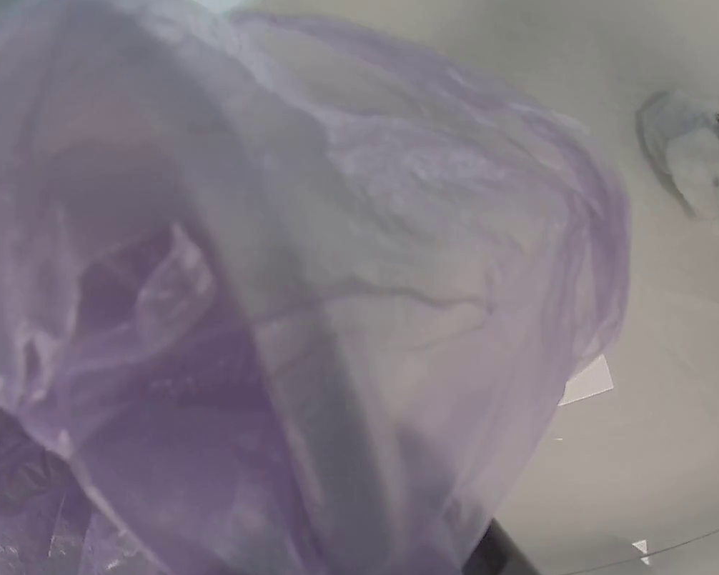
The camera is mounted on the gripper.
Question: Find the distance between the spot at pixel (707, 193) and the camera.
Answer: Approximately 7.1 in.

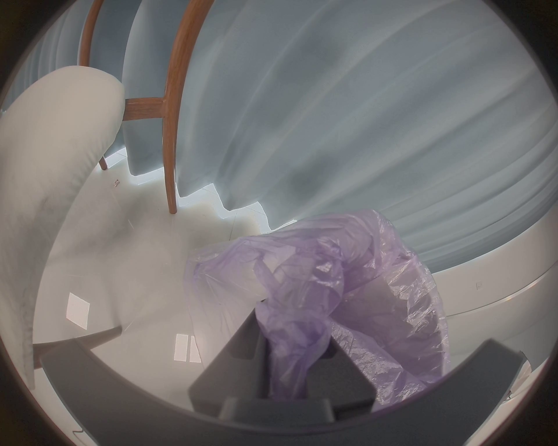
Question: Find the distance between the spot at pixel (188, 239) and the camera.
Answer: Approximately 17.8 in.

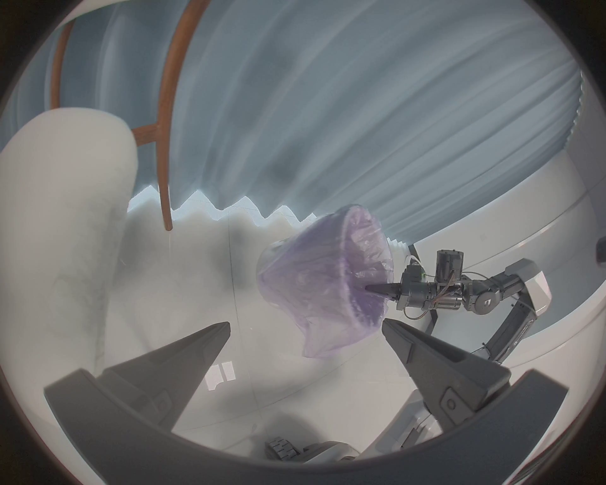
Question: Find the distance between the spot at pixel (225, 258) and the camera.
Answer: Approximately 21.9 in.

